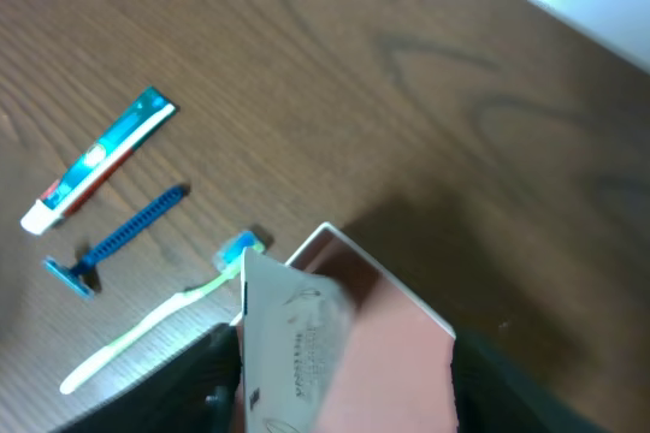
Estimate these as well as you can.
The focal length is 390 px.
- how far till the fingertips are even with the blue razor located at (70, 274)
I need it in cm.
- 17.7 centimetres
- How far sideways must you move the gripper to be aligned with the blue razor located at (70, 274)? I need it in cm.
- left 20.8 centimetres
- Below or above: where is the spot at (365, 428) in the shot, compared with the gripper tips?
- below
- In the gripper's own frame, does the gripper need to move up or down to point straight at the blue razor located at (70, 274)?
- down
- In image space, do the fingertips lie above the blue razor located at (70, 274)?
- no
